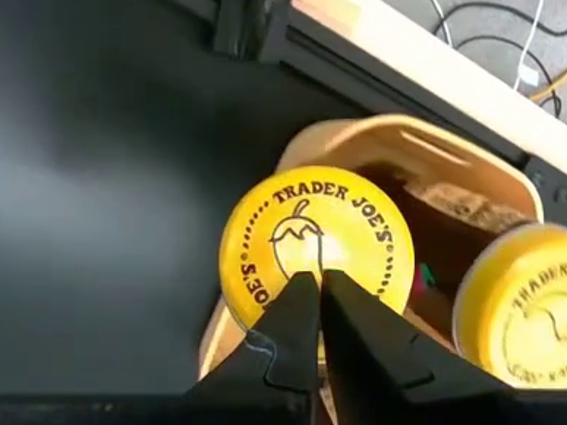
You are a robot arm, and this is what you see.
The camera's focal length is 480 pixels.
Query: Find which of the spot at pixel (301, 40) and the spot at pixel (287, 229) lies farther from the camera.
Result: The spot at pixel (301, 40)
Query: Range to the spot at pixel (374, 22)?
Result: Approximately 210 millimetres
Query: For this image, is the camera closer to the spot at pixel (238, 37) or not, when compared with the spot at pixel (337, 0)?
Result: Yes
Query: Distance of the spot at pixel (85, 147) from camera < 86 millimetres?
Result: No
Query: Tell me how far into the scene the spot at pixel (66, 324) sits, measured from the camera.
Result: Approximately 208 millimetres
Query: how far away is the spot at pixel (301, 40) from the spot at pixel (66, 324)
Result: Approximately 156 millimetres
